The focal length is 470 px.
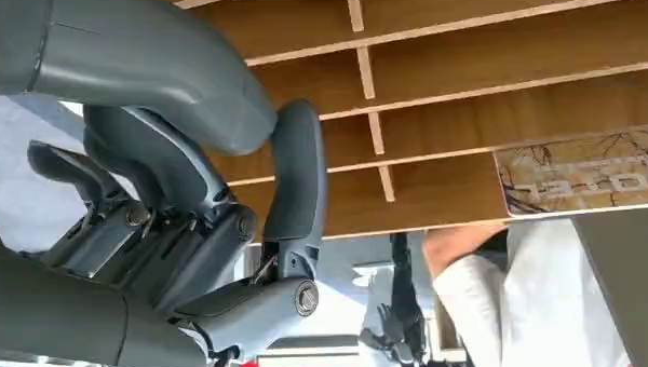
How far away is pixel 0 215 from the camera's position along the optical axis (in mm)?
2519

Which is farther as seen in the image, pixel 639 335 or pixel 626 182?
pixel 639 335

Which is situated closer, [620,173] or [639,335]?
[620,173]

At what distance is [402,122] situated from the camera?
195 millimetres

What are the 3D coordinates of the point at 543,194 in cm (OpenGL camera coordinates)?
(7.1, -0.4, -16.1)

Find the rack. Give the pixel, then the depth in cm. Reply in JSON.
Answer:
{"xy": [516, 51], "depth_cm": 17.2}

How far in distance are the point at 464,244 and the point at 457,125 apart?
0.767 meters

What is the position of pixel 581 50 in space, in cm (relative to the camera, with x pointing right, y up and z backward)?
(8.5, 4.4, -16.5)

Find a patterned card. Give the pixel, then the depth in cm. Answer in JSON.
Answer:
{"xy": [605, 174], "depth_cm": 16.1}

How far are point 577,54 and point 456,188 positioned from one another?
0.224 feet

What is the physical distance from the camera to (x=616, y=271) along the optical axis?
0.254 m

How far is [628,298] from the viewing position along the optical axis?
24.1 cm

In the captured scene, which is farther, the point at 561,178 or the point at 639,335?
the point at 639,335

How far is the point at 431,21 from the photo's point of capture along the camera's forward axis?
0.505ft

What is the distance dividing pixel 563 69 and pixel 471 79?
2.8cm

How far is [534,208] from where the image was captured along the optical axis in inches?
6.17

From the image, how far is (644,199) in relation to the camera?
0.150 m

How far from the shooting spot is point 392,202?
0.211 meters

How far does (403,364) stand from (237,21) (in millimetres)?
1844
